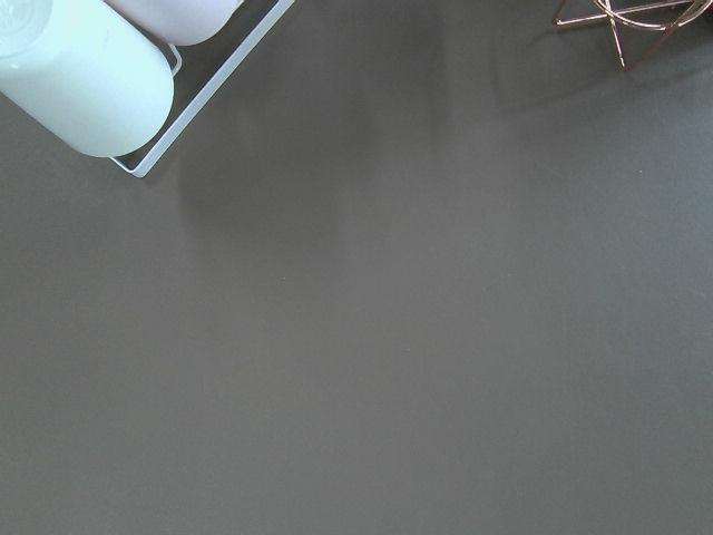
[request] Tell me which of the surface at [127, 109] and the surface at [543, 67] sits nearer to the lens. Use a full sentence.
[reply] Between the surface at [127, 109] and the surface at [543, 67], the one closer to the camera is the surface at [127, 109].
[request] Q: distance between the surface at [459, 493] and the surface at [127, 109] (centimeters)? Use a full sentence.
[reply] Measured point to point, the surface at [459, 493] and the surface at [127, 109] are 30.9 cm apart.
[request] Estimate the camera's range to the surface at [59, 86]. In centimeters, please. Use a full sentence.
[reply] The depth of the surface at [59, 86] is 23.3 cm.
